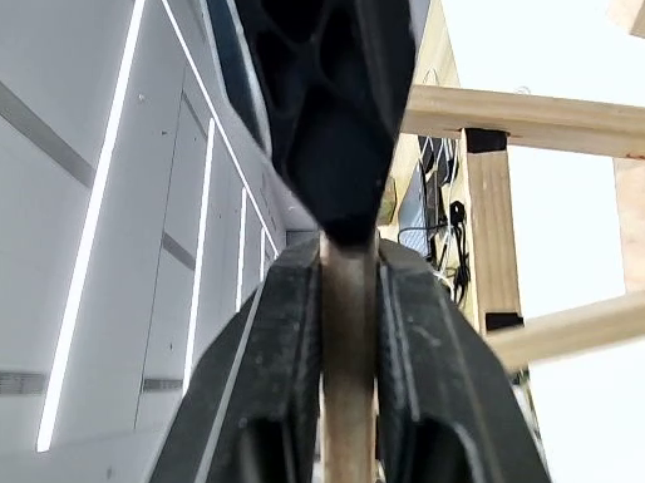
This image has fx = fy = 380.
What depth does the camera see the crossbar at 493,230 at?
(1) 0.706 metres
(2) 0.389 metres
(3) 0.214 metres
(3) 0.214 metres
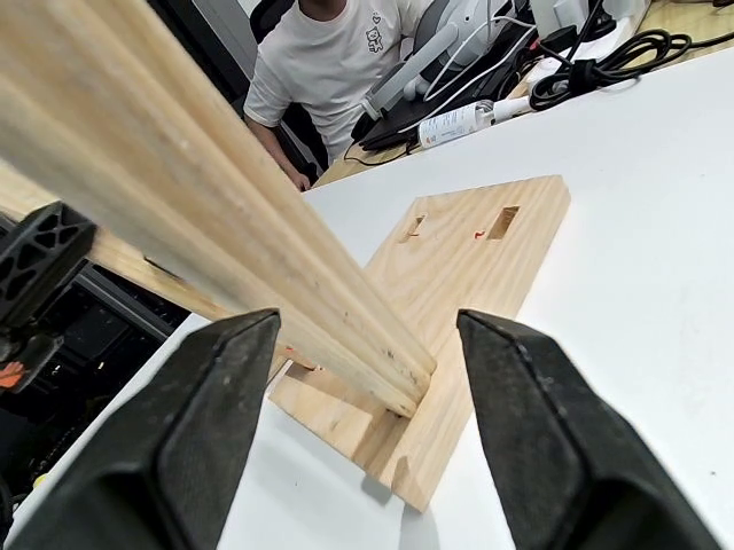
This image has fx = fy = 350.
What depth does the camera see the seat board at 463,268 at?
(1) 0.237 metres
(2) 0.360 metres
(1) 0.237 metres
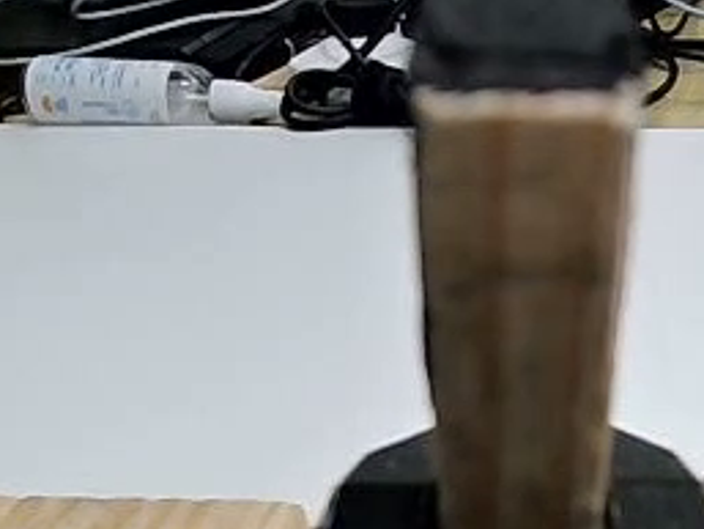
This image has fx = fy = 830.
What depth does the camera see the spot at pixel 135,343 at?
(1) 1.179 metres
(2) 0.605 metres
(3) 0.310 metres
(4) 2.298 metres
(3) 0.310 metres
